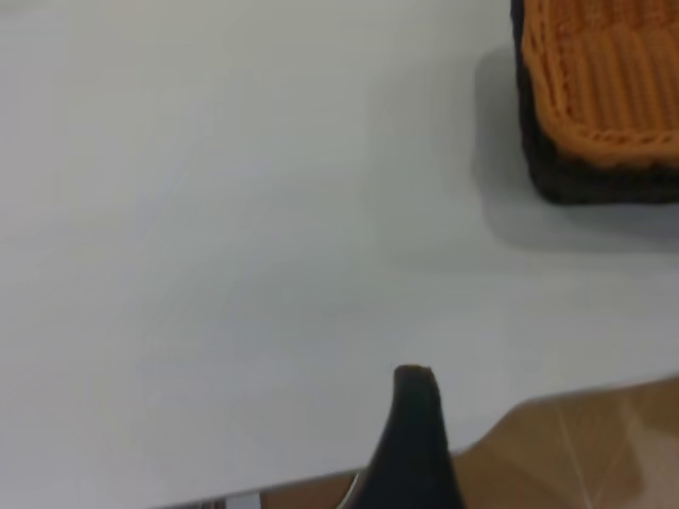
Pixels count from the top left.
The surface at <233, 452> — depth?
46.1 centimeters.
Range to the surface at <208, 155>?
56.4 centimeters.
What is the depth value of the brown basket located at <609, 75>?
51.9 centimeters.
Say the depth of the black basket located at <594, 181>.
44.7 centimeters.
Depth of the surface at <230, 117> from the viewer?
57.9 centimeters.
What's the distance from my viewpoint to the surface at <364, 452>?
45.8 centimeters.
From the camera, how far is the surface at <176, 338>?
49.7 centimeters.
